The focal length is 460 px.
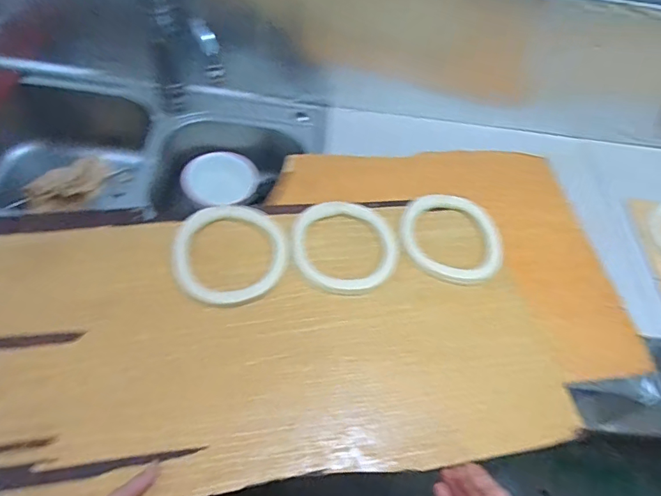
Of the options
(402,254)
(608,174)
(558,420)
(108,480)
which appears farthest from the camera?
(608,174)

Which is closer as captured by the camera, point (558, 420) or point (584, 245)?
point (558, 420)

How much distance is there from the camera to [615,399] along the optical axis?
4.269 ft

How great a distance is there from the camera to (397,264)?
0.809 meters

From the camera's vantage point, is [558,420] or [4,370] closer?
[4,370]

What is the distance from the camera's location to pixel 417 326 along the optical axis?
76.8cm

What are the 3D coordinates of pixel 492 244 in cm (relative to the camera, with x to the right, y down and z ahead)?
(29.7, -0.7, 83.6)

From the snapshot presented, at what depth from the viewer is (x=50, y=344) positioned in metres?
0.635

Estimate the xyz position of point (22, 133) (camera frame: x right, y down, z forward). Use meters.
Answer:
(-0.681, -0.253, 1.043)

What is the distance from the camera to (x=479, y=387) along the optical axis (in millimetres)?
711

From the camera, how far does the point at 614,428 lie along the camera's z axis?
4.312 feet

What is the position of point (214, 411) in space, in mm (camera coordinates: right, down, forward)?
(-155, 218, 622)

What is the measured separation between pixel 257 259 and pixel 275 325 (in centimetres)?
11.3

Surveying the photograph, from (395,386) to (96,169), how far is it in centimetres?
87.1

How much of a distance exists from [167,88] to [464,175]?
2.169ft

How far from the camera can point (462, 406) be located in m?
0.684

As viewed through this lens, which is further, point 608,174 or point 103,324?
point 608,174

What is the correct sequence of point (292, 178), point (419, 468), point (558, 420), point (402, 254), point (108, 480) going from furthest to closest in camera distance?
point (292, 178), point (402, 254), point (558, 420), point (419, 468), point (108, 480)

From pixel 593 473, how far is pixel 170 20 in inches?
62.85

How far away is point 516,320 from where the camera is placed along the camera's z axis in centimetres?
78.7

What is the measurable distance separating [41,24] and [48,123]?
0.271m

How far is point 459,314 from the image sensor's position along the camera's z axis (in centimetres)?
79.0

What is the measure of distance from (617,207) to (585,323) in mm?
322
